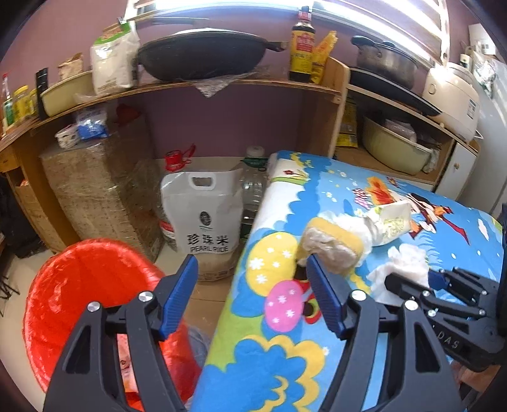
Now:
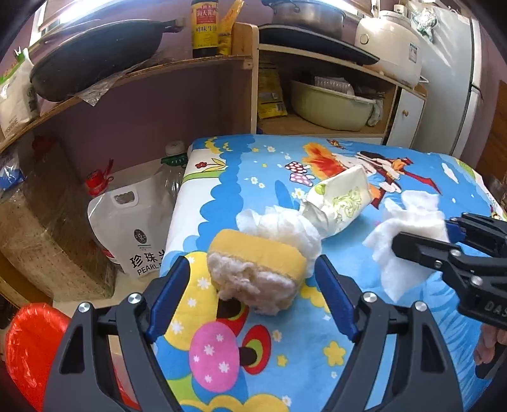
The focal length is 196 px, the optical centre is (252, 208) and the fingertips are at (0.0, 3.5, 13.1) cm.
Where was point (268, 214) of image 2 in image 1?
[342, 216]
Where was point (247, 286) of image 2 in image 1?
[328, 252]
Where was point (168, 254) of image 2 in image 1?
[259, 229]
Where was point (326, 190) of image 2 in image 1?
[381, 212]
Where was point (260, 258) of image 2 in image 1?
[340, 237]
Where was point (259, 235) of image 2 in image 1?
[338, 226]
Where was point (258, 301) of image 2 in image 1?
[327, 268]
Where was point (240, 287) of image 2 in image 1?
[323, 252]
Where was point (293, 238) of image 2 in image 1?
[358, 234]
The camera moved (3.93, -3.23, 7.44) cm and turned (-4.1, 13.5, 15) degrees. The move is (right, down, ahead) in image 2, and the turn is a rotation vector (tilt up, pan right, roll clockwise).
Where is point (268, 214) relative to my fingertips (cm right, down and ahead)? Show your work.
Same point in image 1: (342, 216)
Lens distortion: small
Without the rotation = (342, 216) rotated by (4.1, -13.5, -15) degrees = (289, 186)
Shift in y = 186 - 214 = -28 px
Pixels from centre = 186 - 208 = -22 px
Depth = (focal length · move down - pixels from centre · move ahead) / shift = (196 · (-3.23) - (-22) · 7.44) / (-28) = (-633.08 - (-163.68)) / (-28) = -469.4 / (-28) = 16.8 cm
Right of the camera = (x - centre x) · depth / focal length = (268 - 252) · 16.8 / 196 = 1.4 cm
Down from the camera = (y - centre y) · depth / focal length = (214 - 208) · 16.8 / 196 = 0.5 cm
Offset = (right, down, depth) - fingertips = (1.4, 0.5, 16.8) - (0.0, 3.5, 13.1) = (1.4, -3.0, 3.7) cm
Would closing now pinch that exact spot? no
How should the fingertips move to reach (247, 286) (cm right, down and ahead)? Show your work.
Same point in image 1: (328, 252)
Lens distortion: small
Without the rotation = (328, 252) rotated by (4.1, -13.5, -15) degrees = (285, 221)
Shift in y = 221 - 286 = -65 px
Pixels from centre = 221 - 208 = 13 px
Depth = (focal length · move down - pixels from centre · move ahead) / shift = (196 · (-3.23) - 13 · 7.44) / (-65) = (-633.08 - 96.72) / (-65) = -729.8 / (-65) = 11.2 cm
Right of the camera ≈ -0.3 cm
Down from the camera ≈ 4.7 cm
Offset = (right, down, depth) - fingertips = (-0.3, 4.7, 11.2) - (0.0, 3.5, 13.1) = (-0.3, 1.2, -1.9) cm
Would closing now pinch that exact spot? yes
